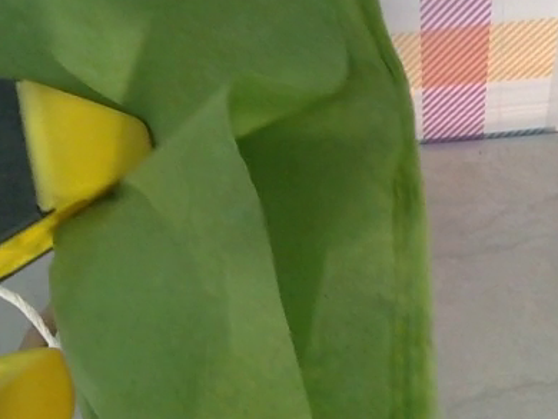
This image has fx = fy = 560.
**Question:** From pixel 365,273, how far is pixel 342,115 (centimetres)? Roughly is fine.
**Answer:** I'd say 3 cm.

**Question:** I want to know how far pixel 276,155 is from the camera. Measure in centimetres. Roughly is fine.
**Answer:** It's roughly 13 cm from the lens.

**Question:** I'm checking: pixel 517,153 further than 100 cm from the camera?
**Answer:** no

